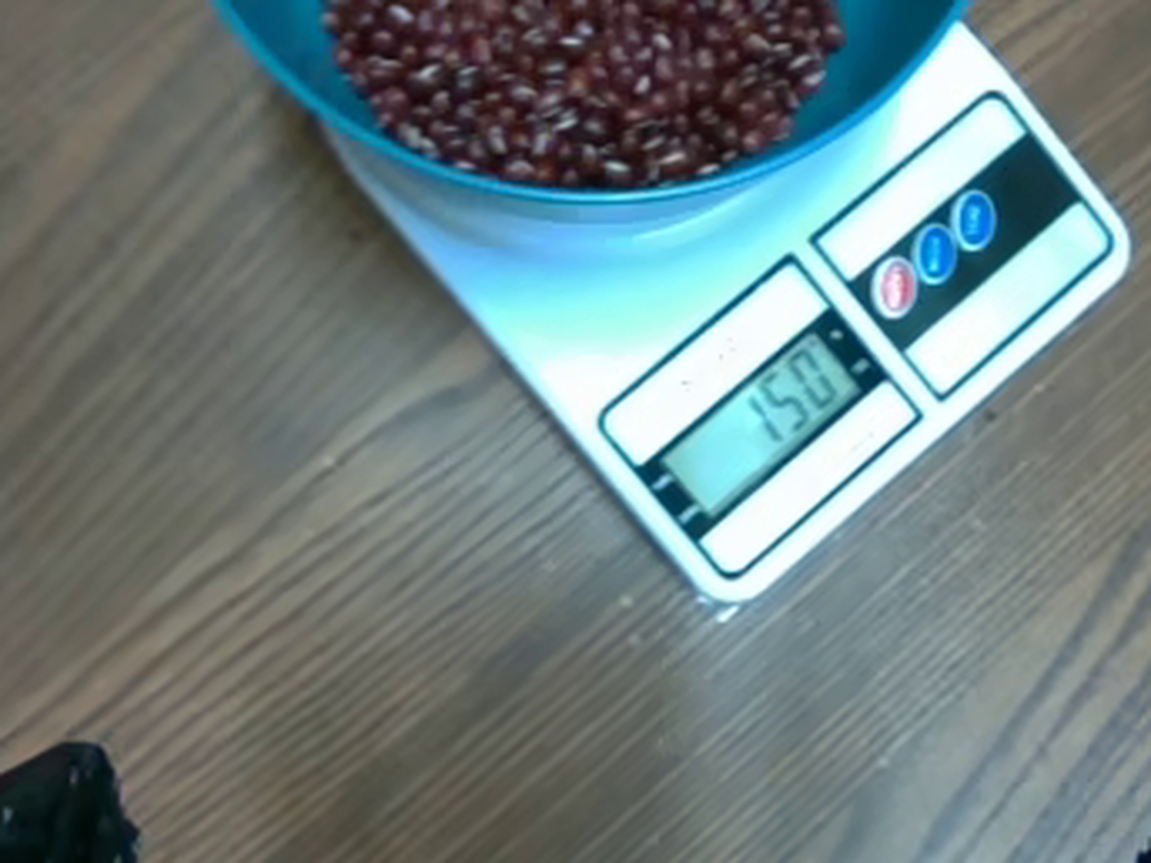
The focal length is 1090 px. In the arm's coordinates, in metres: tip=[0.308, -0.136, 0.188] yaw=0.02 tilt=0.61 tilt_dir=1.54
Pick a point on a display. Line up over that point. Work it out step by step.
Display: pixel (801, 399)
Where the gripper would land: (630, 665)
Offset right in the picture ≈ 0.042 m
Offset up in the picture ≈ 0.069 m
Picture right, in the arm's axes = (cos(yaw), sin(yaw)) = (cos(0.02), sin(0.02)) = (1.000, 0.020)
Picture up, in the arm's axes = (-sin(yaw), cos(yaw)) = (-0.020, 1.000)
Move = offset right * picture right + offset up * picture up = 0.042 * (1.000, 0.020) + 0.069 * (-0.020, 1.000) = (0.041, 0.070) m
Target = tip + move = (0.308, -0.136) + (0.041, 0.070) = (0.349, -0.066) m
Length of the move = sqrt(0.041^2 + 0.070^2) = 0.081 m
Already lined up (within 0.02 m)? 0.081 >= 0.02, so no
